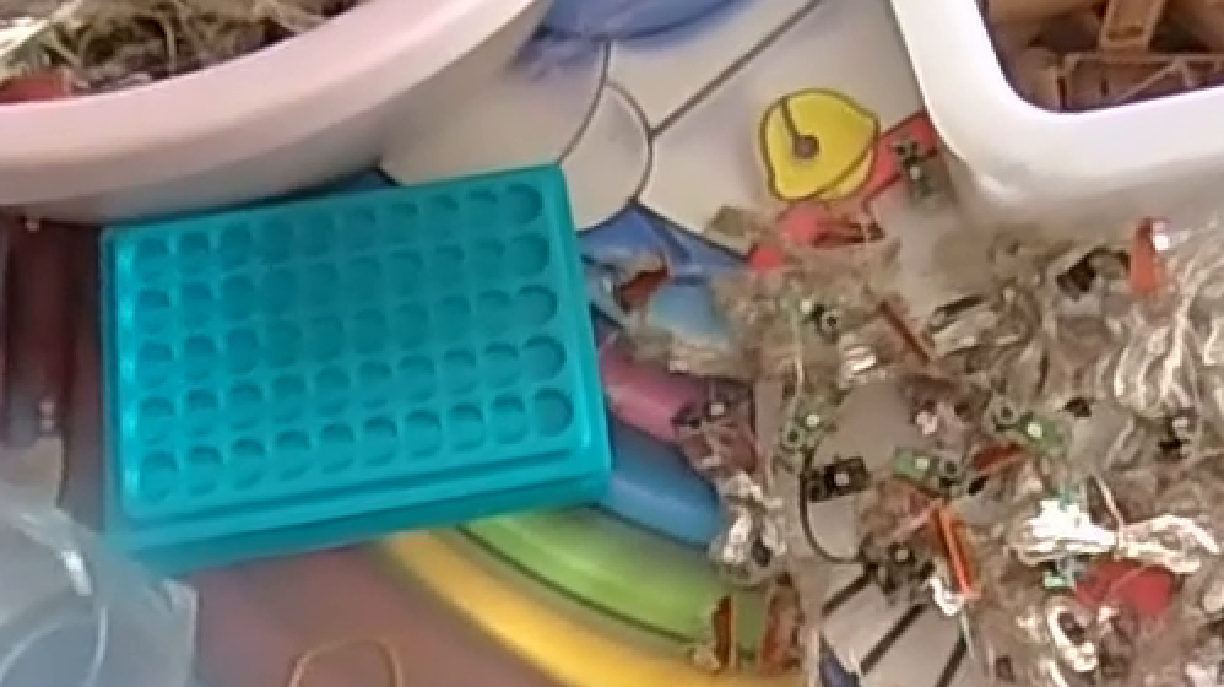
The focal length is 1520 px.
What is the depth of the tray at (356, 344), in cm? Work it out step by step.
Edge pixels: (106, 405), (593, 331)
Physical span ≈ 13.6 cm
Span in pixels = √((593 − 106)² + (405 − 331)²) = 493 px
Distance = focal length × physical span ÷ span in pixels = 1520 × 13.6 ÷ 493 = 41.9 cm
